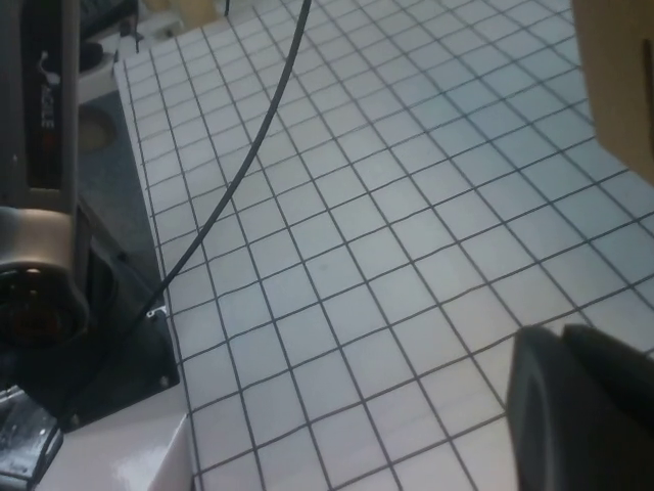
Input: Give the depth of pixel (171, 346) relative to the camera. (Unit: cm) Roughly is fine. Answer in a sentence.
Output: In camera coordinates, pixel (171, 346) has a depth of 49cm.
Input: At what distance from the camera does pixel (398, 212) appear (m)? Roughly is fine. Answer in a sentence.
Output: The camera sees pixel (398, 212) at a depth of 0.53m.
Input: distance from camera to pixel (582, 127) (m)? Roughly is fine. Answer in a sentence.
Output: In this image, the depth of pixel (582, 127) is roughly 0.54m.
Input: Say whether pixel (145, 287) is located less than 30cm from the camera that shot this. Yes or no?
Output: no
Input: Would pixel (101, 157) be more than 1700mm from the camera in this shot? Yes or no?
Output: no
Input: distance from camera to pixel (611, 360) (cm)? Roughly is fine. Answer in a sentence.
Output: Pixel (611, 360) lies at roughly 10cm from the camera.
